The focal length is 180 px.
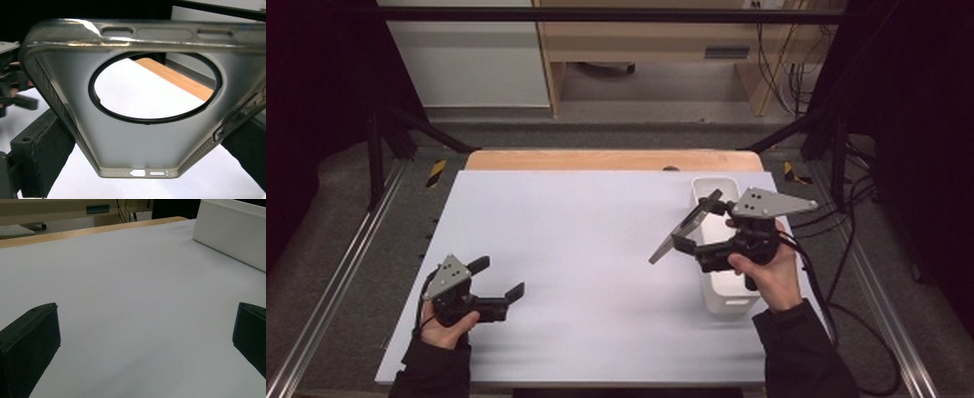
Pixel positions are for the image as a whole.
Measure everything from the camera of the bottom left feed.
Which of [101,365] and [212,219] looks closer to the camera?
[101,365]

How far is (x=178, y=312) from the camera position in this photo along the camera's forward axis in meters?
0.244

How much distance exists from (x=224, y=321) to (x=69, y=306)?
0.204 meters

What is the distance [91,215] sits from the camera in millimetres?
1453

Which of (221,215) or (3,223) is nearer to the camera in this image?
(221,215)

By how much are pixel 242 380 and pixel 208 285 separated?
0.164 metres

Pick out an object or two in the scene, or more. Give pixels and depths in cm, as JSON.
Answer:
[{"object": "bin wall", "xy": [250, 236], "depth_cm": 35.6}]

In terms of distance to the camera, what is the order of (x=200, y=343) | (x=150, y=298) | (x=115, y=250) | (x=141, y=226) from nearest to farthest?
(x=200, y=343)
(x=150, y=298)
(x=115, y=250)
(x=141, y=226)

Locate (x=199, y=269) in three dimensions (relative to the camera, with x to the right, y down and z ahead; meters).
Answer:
(0.126, -0.054, 0.345)

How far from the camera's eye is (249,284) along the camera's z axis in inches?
12.76

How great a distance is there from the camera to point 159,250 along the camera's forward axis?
39.2 cm

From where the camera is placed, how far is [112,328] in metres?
0.209

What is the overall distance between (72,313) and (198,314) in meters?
0.165

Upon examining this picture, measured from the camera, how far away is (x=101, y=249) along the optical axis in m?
0.368

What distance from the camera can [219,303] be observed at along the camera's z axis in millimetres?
270

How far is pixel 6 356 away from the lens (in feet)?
0.180

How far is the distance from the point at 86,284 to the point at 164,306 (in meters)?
0.119

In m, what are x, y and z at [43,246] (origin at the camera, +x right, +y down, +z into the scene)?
(-0.179, -0.104, 0.352)
